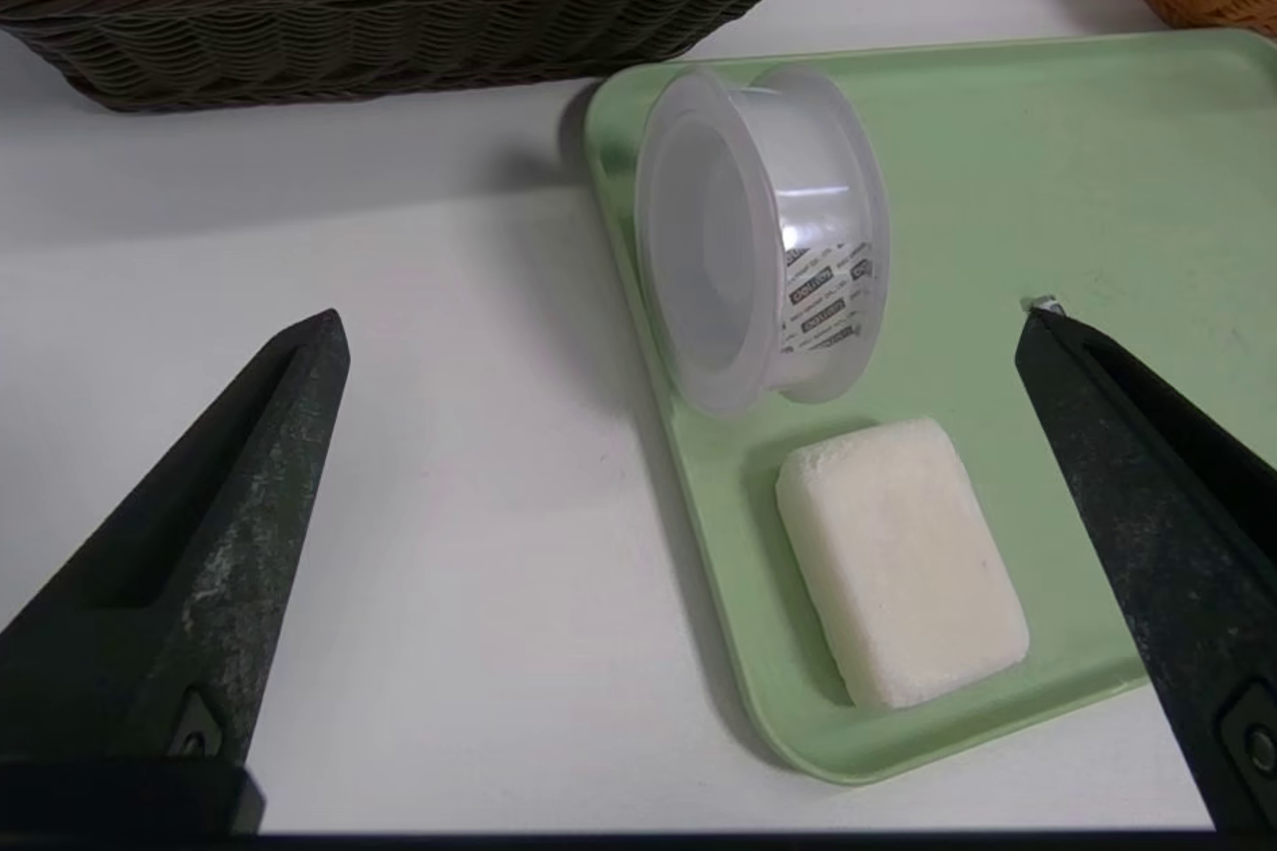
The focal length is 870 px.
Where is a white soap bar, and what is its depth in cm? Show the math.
Pixel: (897, 552)
Endpoints: (852, 433), (949, 691)
Apparent size = √((949 − 852)² + (691 − 433)²) = 276 px
Physical size ≈ 8.3 cm
Distance from the camera = focal length × physical size / apparent size = 870 × 8.3 / 276 = 26.2 cm
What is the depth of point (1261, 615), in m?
0.074
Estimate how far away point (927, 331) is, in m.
0.343
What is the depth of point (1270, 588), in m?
0.074
